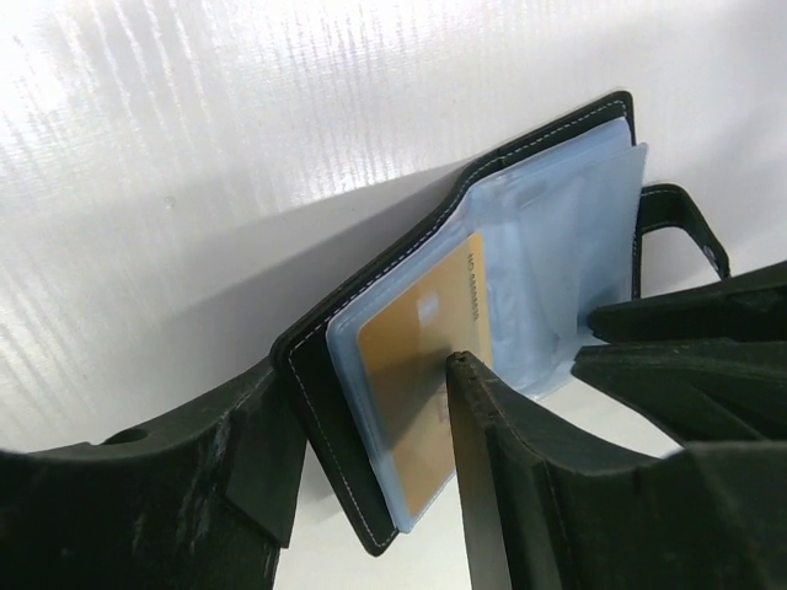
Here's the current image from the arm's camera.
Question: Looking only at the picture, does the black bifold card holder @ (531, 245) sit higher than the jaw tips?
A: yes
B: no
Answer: A

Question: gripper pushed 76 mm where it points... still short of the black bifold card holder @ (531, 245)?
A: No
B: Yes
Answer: A

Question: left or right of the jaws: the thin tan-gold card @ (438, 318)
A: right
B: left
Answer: A

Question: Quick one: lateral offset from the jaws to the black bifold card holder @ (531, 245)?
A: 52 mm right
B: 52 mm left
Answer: A

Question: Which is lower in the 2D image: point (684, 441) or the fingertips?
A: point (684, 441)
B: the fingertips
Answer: A

